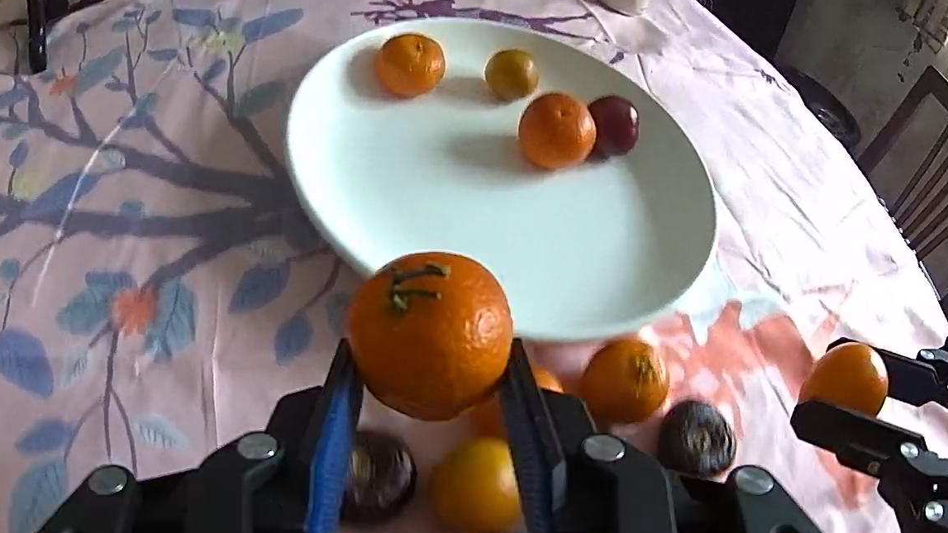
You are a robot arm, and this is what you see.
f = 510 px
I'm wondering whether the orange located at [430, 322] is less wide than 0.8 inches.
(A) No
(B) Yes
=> (A)
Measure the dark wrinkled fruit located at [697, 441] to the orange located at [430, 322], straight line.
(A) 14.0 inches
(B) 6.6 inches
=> (B)
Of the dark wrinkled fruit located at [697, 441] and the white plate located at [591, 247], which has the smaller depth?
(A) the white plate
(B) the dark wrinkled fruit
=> (B)
